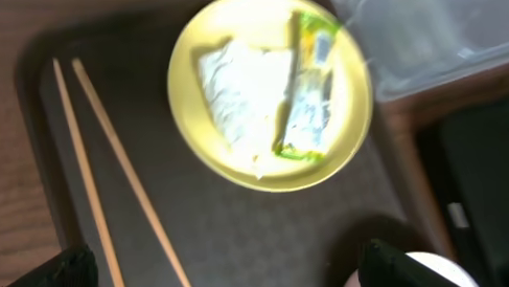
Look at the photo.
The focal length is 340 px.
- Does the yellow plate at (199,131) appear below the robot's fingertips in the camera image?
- no
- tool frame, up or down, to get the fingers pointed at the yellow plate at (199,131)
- down
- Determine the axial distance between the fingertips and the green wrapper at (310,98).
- 20.6 cm
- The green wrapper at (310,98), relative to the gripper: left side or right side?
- right
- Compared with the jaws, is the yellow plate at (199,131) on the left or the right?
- left
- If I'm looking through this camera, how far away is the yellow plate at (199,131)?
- 28.3 cm
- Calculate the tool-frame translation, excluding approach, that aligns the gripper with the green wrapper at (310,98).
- right by 7.5 cm, down by 2.3 cm
